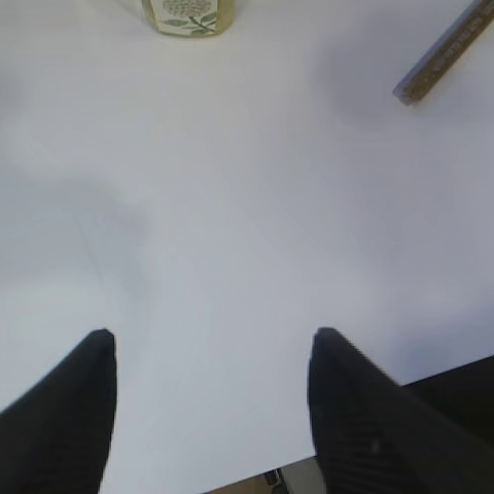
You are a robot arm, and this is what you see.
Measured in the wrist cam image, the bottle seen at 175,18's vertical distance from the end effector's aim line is 3 inches up.
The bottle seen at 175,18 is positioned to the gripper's left.
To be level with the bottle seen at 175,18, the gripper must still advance 9 inches.
